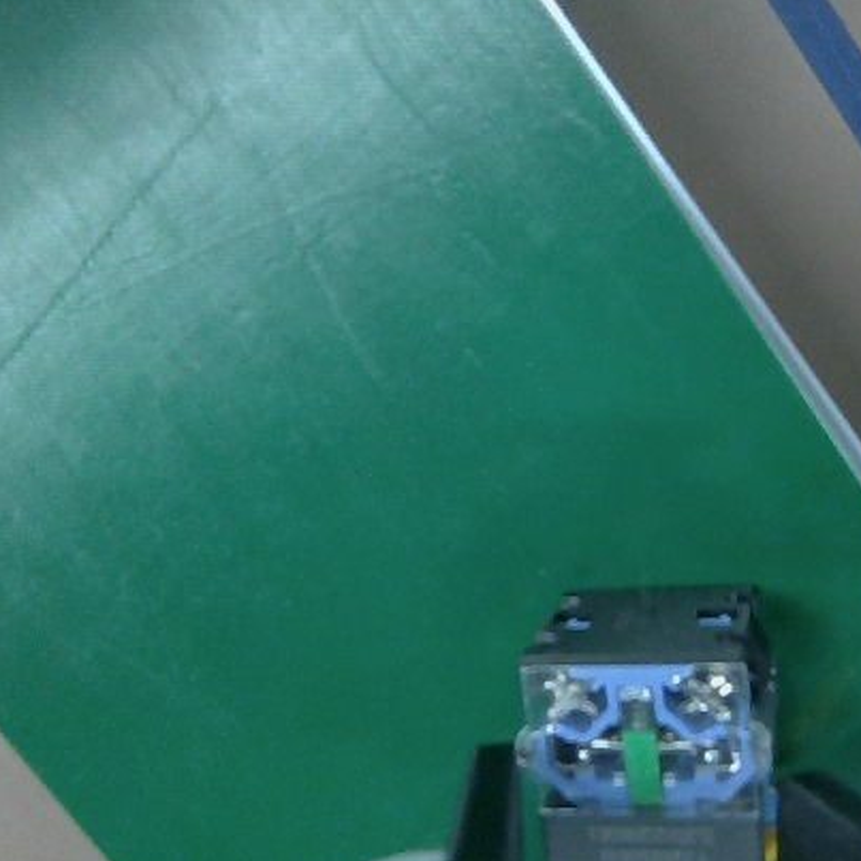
sensor-to-green conveyor belt distance - 6.2 in
the green conveyor belt L/R of the fingertips - left
Tool tip up/down in camera frame to the green conveyor belt - up
